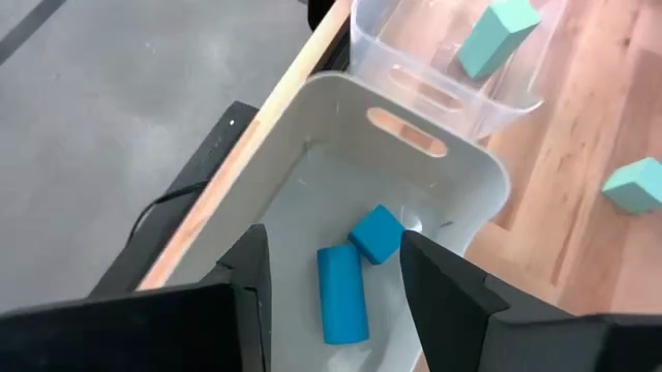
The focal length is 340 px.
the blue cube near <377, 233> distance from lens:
22.6cm.
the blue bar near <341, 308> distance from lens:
21.3cm.
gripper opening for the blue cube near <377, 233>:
3.3cm.
